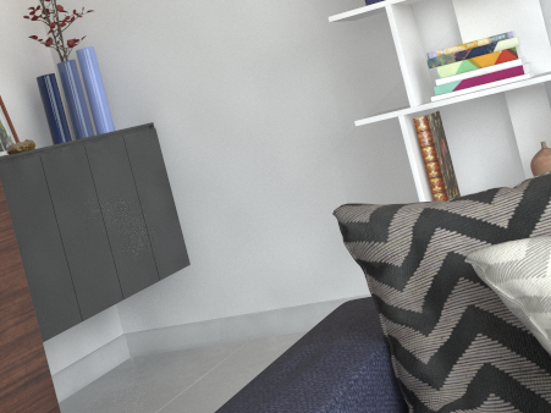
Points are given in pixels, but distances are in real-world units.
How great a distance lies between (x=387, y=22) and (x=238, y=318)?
1280 millimetres

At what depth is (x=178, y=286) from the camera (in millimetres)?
4330

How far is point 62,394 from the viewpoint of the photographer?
13.0 feet

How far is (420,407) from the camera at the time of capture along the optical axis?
1489mm

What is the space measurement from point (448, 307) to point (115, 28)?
9.79 ft

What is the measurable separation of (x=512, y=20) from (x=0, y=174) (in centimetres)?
177

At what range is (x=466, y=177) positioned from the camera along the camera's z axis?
3.86 metres

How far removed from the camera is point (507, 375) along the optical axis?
1.47 meters

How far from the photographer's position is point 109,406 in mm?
3710

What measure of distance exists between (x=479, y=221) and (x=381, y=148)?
240cm

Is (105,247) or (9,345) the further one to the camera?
(105,247)

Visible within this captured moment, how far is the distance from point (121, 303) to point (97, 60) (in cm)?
101

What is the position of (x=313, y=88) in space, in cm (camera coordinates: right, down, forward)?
(14, -44, 399)

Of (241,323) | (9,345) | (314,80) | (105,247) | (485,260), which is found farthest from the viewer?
(241,323)

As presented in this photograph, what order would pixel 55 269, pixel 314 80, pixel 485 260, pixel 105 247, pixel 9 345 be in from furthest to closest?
1. pixel 314 80
2. pixel 105 247
3. pixel 55 269
4. pixel 9 345
5. pixel 485 260

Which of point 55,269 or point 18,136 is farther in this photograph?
point 18,136

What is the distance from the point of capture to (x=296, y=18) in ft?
13.0

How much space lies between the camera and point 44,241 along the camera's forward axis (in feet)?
11.1

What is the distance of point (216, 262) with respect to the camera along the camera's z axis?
4.25 m

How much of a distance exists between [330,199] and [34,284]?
1240 millimetres

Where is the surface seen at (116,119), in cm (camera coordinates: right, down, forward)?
(-64, -35, 430)

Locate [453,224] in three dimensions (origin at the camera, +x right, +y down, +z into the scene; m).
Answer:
(0.25, 0.02, 1.55)

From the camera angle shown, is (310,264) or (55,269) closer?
(55,269)
